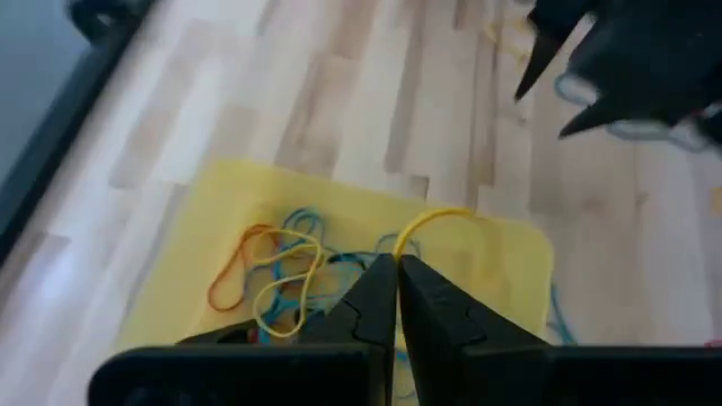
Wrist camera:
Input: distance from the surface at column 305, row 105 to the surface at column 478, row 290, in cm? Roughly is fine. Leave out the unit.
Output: 24
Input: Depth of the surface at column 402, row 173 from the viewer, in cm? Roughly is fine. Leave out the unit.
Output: 33
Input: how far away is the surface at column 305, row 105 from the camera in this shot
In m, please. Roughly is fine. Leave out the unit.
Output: 0.37
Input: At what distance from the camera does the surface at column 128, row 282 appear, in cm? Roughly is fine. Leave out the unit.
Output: 31
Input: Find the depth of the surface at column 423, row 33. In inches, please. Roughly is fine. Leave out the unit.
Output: 16
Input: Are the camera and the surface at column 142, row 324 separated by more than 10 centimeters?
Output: Yes
